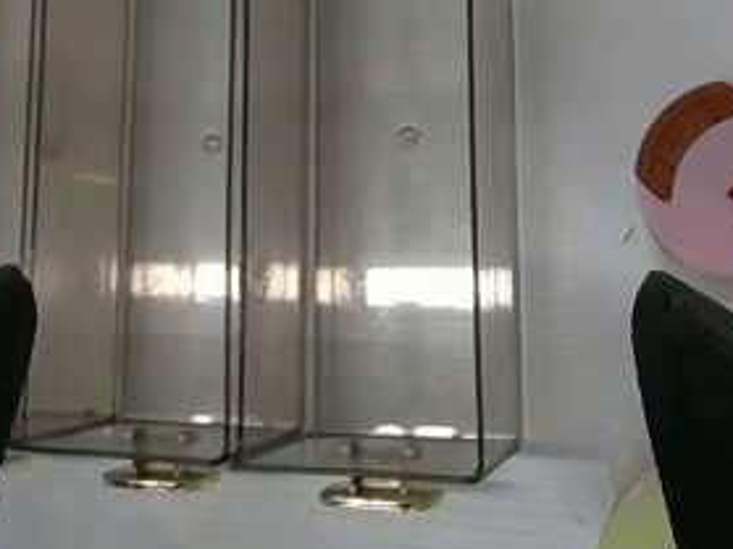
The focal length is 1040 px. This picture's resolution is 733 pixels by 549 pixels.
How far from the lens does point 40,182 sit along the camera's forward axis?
0.43m

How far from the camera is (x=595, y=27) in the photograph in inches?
13.98

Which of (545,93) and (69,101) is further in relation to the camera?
(69,101)

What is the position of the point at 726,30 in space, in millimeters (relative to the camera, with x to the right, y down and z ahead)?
(122, -83, 340)

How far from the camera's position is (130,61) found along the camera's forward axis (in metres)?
0.42

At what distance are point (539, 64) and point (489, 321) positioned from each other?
93mm

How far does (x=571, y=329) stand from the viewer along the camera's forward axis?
1.172 feet

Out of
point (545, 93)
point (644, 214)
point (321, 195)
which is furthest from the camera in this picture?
point (321, 195)

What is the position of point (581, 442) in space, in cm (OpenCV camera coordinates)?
(7.3, 5.6, 35.6)

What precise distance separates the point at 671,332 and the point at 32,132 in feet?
1.17

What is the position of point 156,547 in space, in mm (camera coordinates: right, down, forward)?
(-81, 104, 409)

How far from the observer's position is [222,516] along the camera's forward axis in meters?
0.40

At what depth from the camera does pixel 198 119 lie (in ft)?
1.33

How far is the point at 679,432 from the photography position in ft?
0.42

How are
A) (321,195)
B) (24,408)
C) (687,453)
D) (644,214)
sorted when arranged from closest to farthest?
(687,453), (644,214), (321,195), (24,408)

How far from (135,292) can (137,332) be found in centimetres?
1.6

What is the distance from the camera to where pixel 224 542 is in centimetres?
40.0

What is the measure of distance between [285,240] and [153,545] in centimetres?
12.8

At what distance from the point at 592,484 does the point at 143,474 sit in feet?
0.50

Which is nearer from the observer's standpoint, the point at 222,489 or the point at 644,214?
the point at 644,214

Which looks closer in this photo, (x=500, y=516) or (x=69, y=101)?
(x=500, y=516)

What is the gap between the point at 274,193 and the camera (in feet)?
1.29

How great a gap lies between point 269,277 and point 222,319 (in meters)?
0.03
